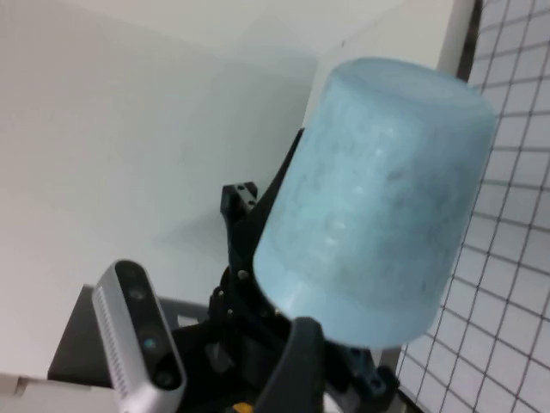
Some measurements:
Depth reading at the surface at 547,28? Answer: About 51.5 cm
i need the depth for the surface at 258,165 Answer: About 124.7 cm
How far would I have to move to get from the surface at 258,165 to the surface at 491,384 in a straight line? Answer: About 83.4 cm
quick q: the surface at 499,23 farther from cam than the surface at 303,42? Reply YES or NO. Answer: NO
Work out whether the surface at 78,192 or the surface at 491,384 is the more distant one. Answer: The surface at 78,192
I want to know how far the surface at 497,186 is from the camera. Answer: About 53.6 cm
